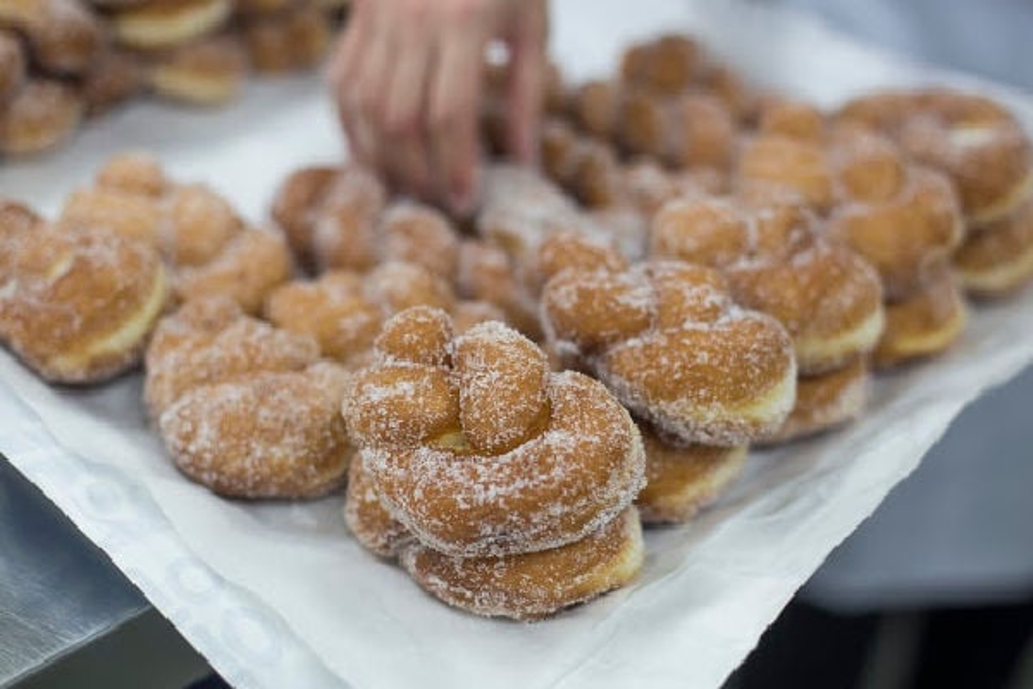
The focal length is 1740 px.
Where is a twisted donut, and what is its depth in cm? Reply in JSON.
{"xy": [489, 440], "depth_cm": 54.6}
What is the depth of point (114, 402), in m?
0.645
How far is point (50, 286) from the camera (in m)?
0.624
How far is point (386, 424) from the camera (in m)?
0.554
